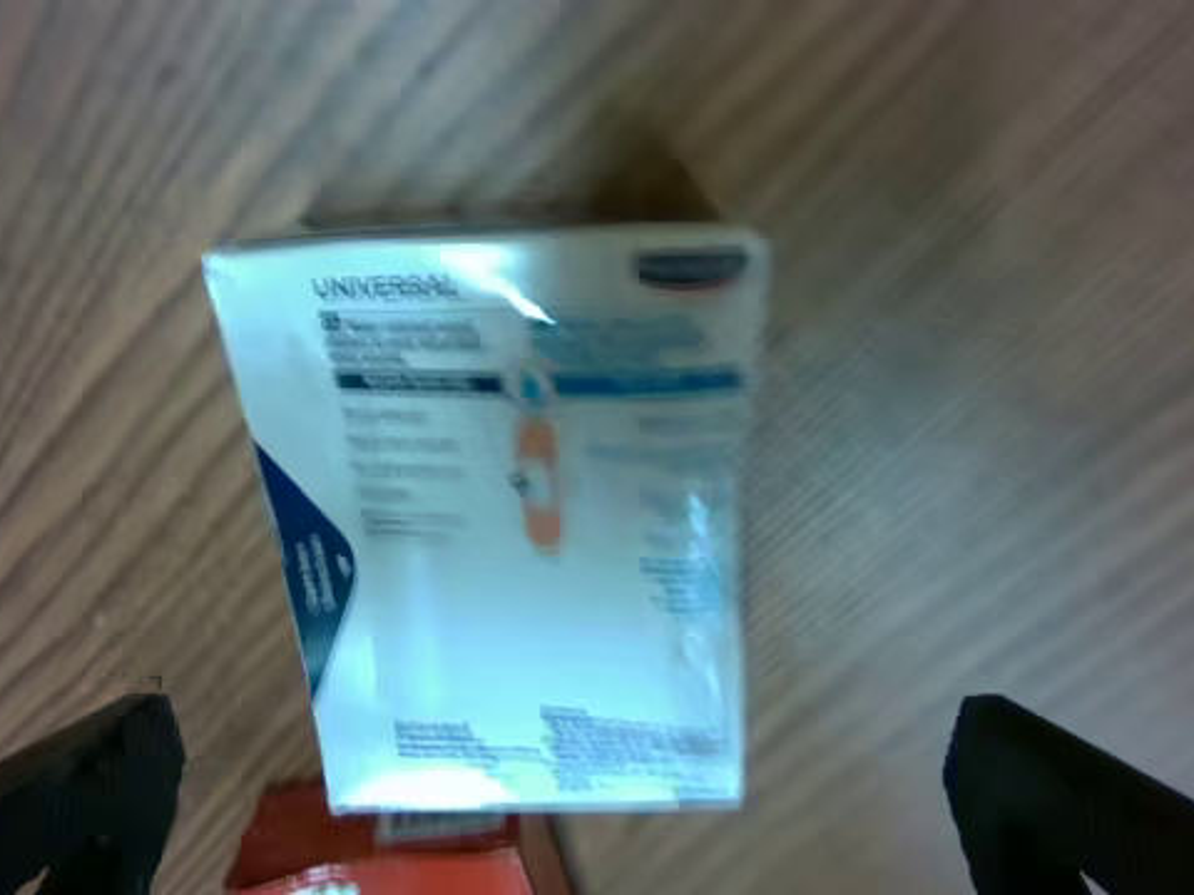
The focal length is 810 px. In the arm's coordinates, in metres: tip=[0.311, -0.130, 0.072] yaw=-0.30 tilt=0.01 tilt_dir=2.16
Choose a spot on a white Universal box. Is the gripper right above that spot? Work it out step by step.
White Universal box: at (508, 498)
Spot straight below the gripper: (555, 556)
Gap right in the image ≈ -0.007 m
Gap up in the image ≈ 0.009 m
Image right, in the arm's axes = (cos(yaw), sin(yaw)) = (cos(-0.30), sin(-0.30)) = (0.955, -0.296)
Image up, in the arm's axes = (-sin(yaw), cos(yaw)) = (0.296, 0.955)
Move = gap right × image right + gap up × image up = -0.007 × (0.955, -0.296) + 0.009 × (0.296, 0.955) = (-0.004, 0.011) m
Target = tip + move = (0.311, -0.130) + (-0.004, 0.011) = (0.307, -0.119) m
Length of the move = √((-0.004)² + 0.011²) = 0.012 m
Lined up (within 0.02 m)? 0.012 < 0.02, so yes
